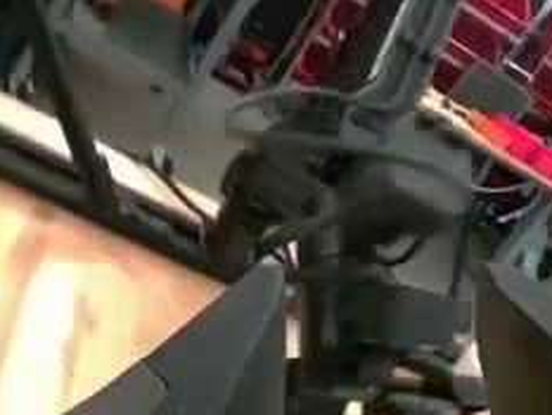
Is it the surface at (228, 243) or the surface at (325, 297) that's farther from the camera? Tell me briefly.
The surface at (228, 243) lies farther out.
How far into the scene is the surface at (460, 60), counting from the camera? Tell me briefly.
4.34 m, roughly.
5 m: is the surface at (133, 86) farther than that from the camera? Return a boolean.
False
